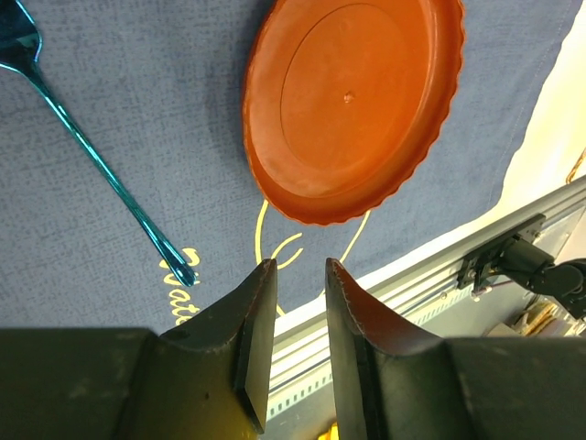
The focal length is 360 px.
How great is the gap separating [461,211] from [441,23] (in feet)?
0.78

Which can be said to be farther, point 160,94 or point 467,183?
point 467,183

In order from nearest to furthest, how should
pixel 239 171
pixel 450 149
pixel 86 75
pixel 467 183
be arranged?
pixel 86 75
pixel 239 171
pixel 450 149
pixel 467 183

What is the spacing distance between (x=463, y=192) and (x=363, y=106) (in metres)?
0.20

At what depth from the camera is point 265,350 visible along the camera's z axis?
0.11 meters

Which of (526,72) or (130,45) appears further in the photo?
(526,72)

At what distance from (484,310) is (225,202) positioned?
67.1cm

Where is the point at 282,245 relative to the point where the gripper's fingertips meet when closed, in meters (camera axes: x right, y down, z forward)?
(-0.013, 0.000, 0.133)

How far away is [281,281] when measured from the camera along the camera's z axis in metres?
0.31

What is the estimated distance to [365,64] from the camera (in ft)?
0.75

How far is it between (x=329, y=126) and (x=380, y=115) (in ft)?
0.15

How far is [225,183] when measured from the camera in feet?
0.72

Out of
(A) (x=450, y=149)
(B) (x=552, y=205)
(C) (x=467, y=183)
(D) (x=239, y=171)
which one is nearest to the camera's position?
(D) (x=239, y=171)

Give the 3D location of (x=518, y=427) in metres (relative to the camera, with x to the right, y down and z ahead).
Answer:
(0.018, 0.017, 0.028)

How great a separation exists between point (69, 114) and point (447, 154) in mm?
297

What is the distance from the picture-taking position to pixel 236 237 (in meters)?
0.25

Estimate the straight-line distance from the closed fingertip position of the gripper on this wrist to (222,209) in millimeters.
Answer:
98

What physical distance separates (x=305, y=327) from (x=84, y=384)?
361mm

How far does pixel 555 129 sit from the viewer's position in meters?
0.45

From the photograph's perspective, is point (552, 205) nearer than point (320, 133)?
No

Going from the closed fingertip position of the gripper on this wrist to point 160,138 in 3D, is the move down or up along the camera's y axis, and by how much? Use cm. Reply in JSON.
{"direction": "up", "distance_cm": 6.1}

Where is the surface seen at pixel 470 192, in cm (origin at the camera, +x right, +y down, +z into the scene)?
(19.2, -3.2, 39.7)

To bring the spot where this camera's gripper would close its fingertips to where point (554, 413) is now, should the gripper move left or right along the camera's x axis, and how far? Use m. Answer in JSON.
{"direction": "right", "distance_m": 0.020}

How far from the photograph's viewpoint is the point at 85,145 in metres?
0.17

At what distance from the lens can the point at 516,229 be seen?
1.824 feet

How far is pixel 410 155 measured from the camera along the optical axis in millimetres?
284

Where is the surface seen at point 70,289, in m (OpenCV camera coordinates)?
(-0.130, 0.039, 0.202)
